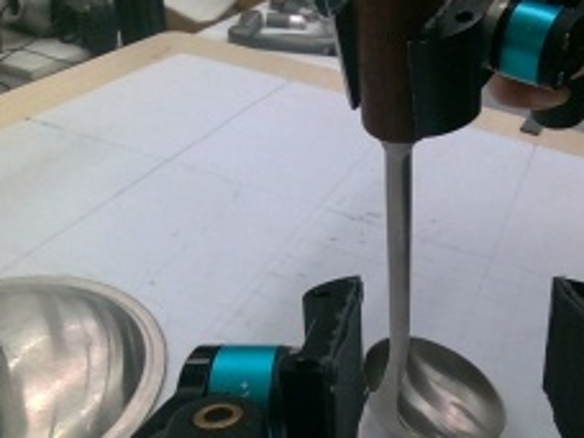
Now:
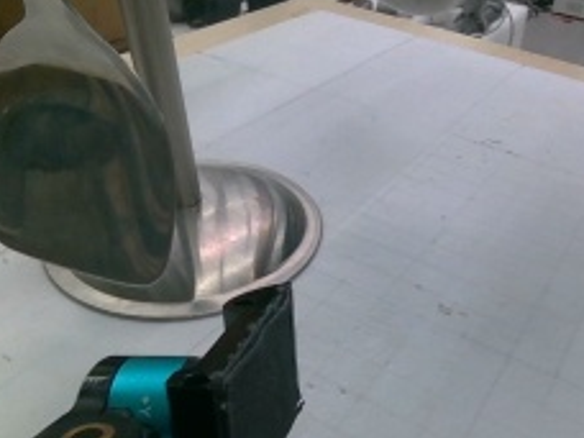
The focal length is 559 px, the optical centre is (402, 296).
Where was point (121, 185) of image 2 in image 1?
out of view
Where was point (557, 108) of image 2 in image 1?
[442, 164]
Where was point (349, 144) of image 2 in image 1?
[206, 235]
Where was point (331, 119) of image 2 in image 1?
[186, 200]
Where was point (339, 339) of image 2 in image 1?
out of view
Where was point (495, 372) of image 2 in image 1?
out of view
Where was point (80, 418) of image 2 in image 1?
on the gripper
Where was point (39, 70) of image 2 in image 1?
out of view
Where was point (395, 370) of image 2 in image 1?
out of view
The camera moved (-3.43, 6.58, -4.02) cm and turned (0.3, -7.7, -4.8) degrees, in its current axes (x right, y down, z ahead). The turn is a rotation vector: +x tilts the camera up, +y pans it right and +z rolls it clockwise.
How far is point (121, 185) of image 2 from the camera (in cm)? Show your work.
Match in image 1: out of view, so can't triangulate
Depth ~ 20.5 cm
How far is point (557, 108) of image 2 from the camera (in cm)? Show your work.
Match in image 1: (442, 164)
Lens distortion: small
With the camera's turn undone = (442, 164) rotated by (-0.3, 7.7, 4.8) degrees = (530, 172)
Parallax in y = 172 - 108 = 64 px
Pixels from centre = 172 - 296 = -124 px
Depth = (focal length * move down - pixels from centre * move ahead) / parallax = (559 * 6.58 - (-124) * (-4.02)) / 64 = (3678.22 - 498.48) / 64 = 3179.74 / 64 = 49.7 cm
